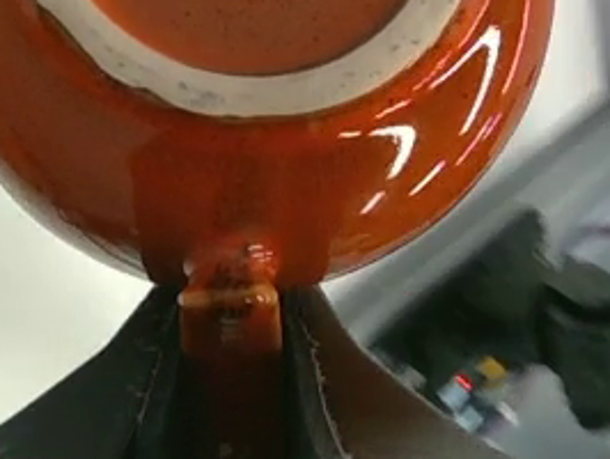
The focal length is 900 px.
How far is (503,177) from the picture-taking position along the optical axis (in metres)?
0.674

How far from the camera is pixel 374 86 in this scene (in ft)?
0.326

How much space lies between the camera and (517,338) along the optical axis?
602mm

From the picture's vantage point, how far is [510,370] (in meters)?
0.630

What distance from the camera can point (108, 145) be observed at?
0.101 m

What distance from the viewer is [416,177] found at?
0.360 feet

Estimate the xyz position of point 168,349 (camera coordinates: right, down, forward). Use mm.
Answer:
(-17, 15, 109)

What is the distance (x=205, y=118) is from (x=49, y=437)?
0.037 metres

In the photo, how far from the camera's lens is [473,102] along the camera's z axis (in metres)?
0.108

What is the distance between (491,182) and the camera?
0.664m

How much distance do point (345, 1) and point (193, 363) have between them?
0.046 m

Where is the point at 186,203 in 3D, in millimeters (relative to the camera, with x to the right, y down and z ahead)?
(-14, -3, 105)

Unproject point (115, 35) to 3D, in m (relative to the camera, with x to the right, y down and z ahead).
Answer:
(-0.021, -0.021, 0.096)

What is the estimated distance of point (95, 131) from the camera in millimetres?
101

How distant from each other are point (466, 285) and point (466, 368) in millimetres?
58
